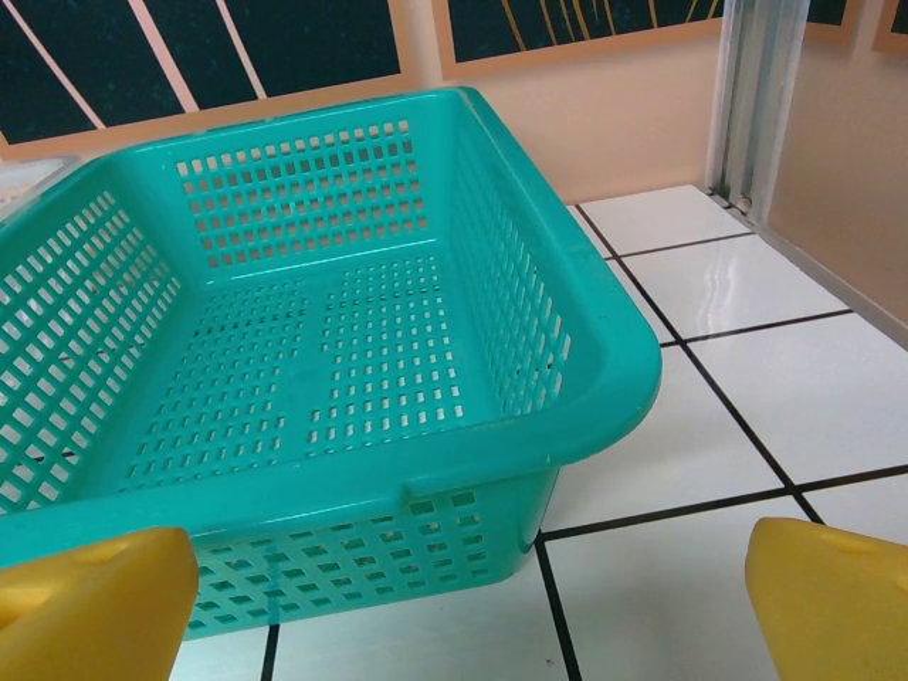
The left/right gap between the gripper fingers and the teal basket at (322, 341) measures 8.2 cm left.
The axial distance from the jaws to the teal basket is 23.7 cm.
